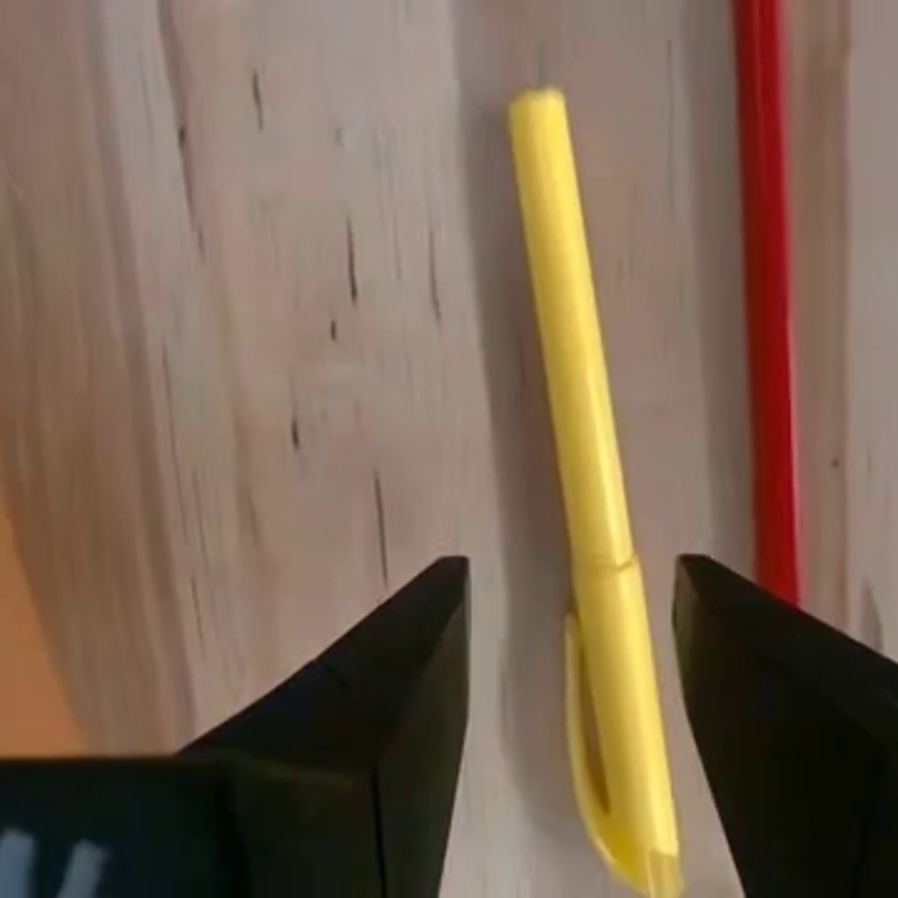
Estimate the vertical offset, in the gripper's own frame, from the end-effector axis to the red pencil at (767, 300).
up 32 mm
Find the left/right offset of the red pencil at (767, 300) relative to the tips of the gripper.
right 32 mm
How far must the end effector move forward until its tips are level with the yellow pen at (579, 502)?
26 mm
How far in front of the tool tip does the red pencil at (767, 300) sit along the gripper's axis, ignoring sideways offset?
37 mm
